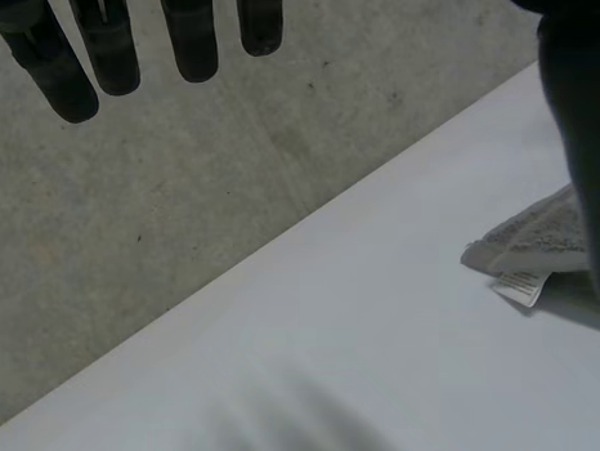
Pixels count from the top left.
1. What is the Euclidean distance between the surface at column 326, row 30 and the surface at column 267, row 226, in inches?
11.2 in.
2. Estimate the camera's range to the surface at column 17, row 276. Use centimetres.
58.0 cm.
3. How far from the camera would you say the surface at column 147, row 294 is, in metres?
0.639 m.
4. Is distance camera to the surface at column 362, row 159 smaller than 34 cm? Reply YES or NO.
NO.
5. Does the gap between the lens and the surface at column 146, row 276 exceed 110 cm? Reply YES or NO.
NO.
